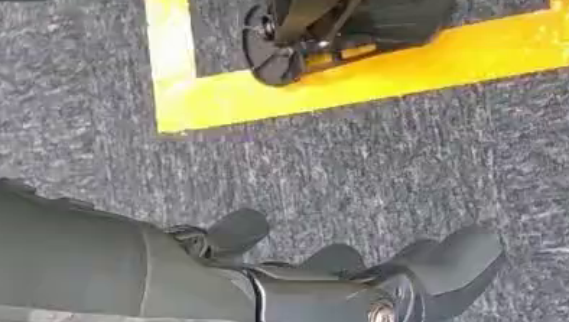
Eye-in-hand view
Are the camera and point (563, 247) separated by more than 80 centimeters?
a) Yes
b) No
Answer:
b) No
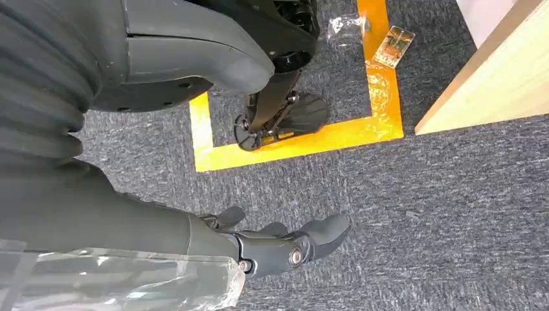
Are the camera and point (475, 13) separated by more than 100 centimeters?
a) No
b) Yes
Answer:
a) No
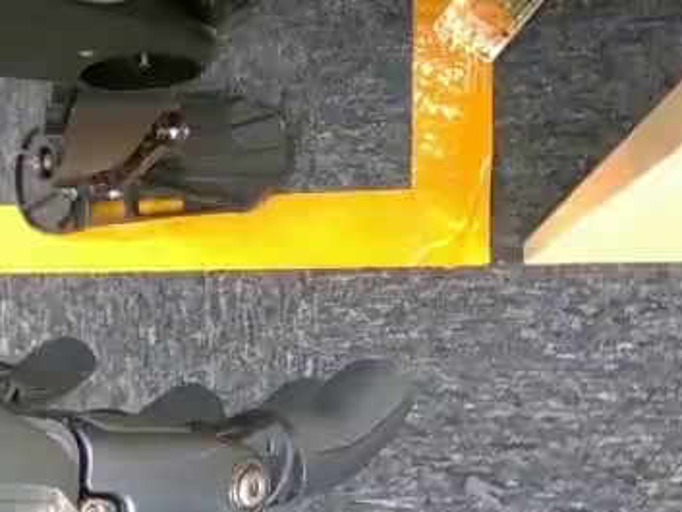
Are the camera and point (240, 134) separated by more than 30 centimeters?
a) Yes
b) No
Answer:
a) Yes
